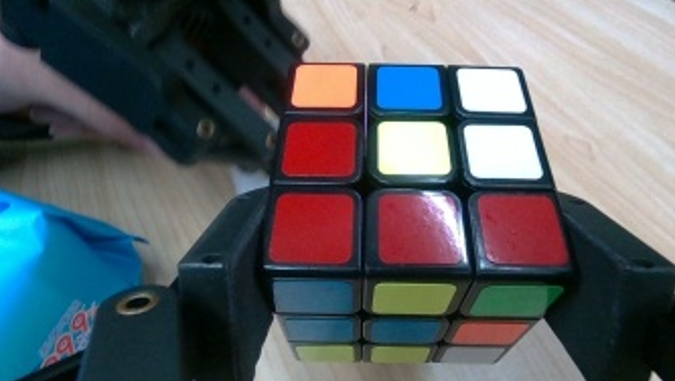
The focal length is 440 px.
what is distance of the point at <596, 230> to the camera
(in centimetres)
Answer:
That's 6.8cm.
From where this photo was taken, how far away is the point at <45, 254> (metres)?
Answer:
Depth: 0.128m.
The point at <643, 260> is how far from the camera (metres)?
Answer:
I'd say 0.060m.
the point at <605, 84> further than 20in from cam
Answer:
Nope.
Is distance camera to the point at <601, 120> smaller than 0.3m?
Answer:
Yep.
